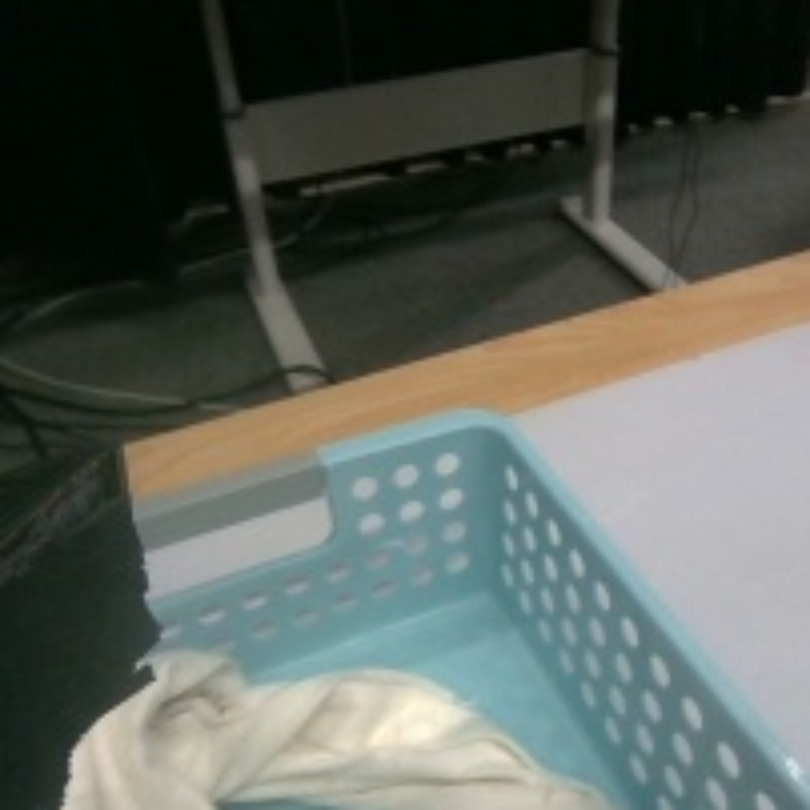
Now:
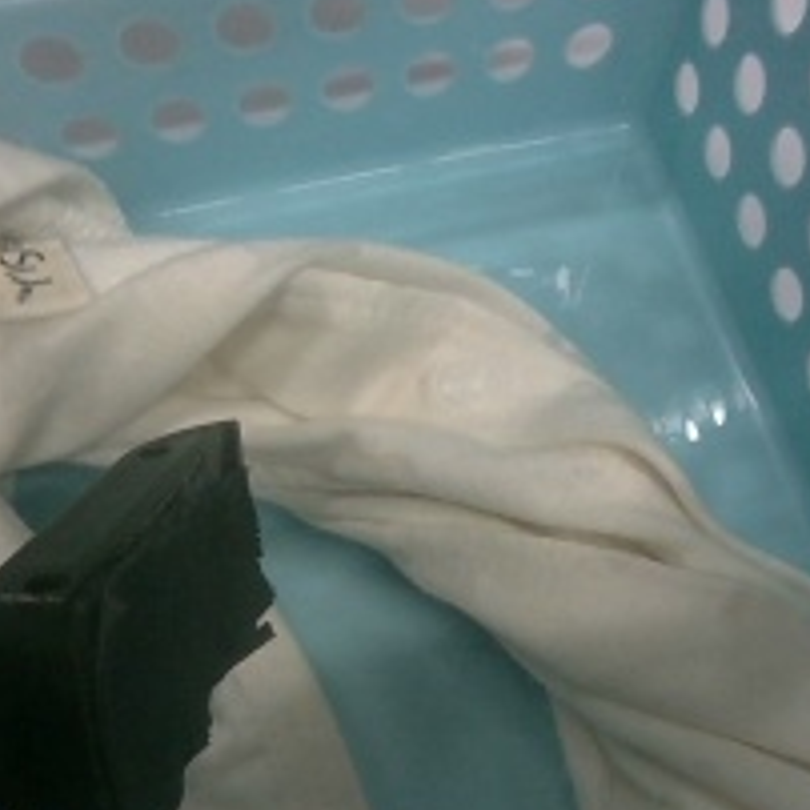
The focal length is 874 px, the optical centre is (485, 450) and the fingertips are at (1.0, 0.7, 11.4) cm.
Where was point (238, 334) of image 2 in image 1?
[310, 719]
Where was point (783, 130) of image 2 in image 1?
[543, 589]
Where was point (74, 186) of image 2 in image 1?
[227, 667]
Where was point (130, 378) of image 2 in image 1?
[265, 747]
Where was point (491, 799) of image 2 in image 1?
out of view
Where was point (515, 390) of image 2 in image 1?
[440, 724]
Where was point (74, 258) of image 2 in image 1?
[236, 696]
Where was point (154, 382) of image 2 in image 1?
[275, 747]
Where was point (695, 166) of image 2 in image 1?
[519, 610]
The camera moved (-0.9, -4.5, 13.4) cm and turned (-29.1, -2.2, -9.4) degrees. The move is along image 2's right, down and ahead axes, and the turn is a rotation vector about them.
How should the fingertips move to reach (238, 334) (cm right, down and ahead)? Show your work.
Match in image 1: (310, 719)
Lens distortion: small
With the camera's turn undone = (310, 719) rotated by (29.1, 2.2, 9.4) degrees = (344, 237)
Parallax in x = 344 - 238 = 106 px
Pixels from centre = 344 - 485 = -141 px
Depth = (focal length * move right - pixels from centre * move ahead) / parallax = (874 * (-0.9) - (-141) * 13.4) / 106 = (-786.6 - (-1889.4)) / 106 = 1102.8 / 106 = 10.4 cm
Right of the camera = (x - centre x) * depth / focal length = (238 - 485) * 10.4 / 874 = -2.9 cm
Down from the camera = (y - centre y) * depth / focal length = (334 - 450) * 10.4 / 874 = -1.4 cm
From the fingertips = (right, down, depth) - fingertips = (-2.9, -1.4, 10.4) - (1.0, 0.7, 11.4) = (-3.9, -2.1, -1.0) cm
Between the fingers? no
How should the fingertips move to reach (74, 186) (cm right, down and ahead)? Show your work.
Match in image 1: (227, 667)
Lens distortion: small
With the camera's turn undone = (227, 667) rotated by (29.1, 2.2, 9.4) degrees = (265, 172)
Parallax in x = 265 - 74 = 191 px
Pixels from centre = 265 - 485 = -220 px
Depth = (focal length * move right - pixels from centre * move ahead) / parallax = (874 * (-0.9) - (-220) * 13.4) / 191 = (-786.6 - (-2948)) / 191 = 2161.4 / 191 = 11.3 cm
Right of the camera = (x - centre x) * depth / focal length = (74 - 485) * 11.3 / 874 = -5.3 cm
Down from the camera = (y - centre y) * depth / focal length = (186 - 450) * 11.3 / 874 = -3.4 cm
From the fingertips = (right, down, depth) - fingertips = (-5.3, -3.4, 11.3) - (1.0, 0.7, 11.4) = (-6.3, -4.1, -0.1) cm
Between the fingers? no
